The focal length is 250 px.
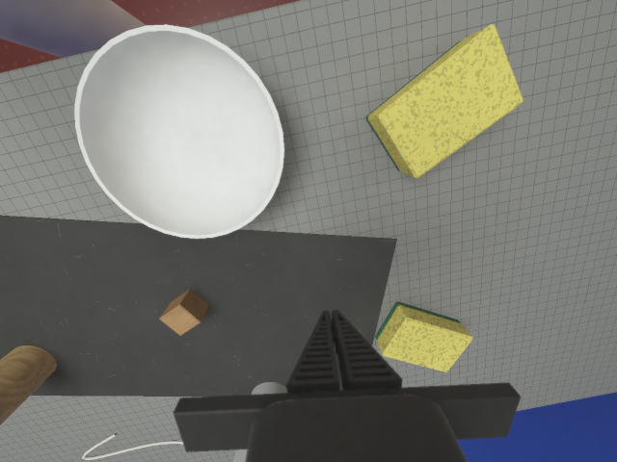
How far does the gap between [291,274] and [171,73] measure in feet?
0.689

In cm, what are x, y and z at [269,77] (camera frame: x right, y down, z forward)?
(-3.3, -12.9, 21.2)

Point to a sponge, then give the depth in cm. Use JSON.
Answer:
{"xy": [447, 103], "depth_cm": 19.0}

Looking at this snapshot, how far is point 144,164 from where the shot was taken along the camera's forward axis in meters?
0.219

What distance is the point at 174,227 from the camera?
0.701 feet

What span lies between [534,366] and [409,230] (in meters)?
0.302

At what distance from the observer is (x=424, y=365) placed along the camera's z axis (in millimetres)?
304

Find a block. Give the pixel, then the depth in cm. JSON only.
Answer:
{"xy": [184, 312], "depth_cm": 25.8}

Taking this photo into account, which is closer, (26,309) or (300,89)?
(300,89)

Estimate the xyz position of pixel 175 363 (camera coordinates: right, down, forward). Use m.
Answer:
(-0.168, 0.168, 0.321)

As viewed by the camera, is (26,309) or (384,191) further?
(26,309)

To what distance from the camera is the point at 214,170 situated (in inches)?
9.20

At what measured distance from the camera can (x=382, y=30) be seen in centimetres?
20.4

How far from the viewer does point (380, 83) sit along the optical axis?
218mm

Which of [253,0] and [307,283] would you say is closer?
[307,283]

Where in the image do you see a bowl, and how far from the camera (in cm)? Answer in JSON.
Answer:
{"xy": [179, 131], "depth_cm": 22.0}

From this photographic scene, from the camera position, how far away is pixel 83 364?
31.4 cm

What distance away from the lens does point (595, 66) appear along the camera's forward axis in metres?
0.222

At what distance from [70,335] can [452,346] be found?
446 millimetres

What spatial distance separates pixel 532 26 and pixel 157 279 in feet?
1.372

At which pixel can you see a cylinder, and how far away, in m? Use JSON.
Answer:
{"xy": [22, 376], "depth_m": 0.273}
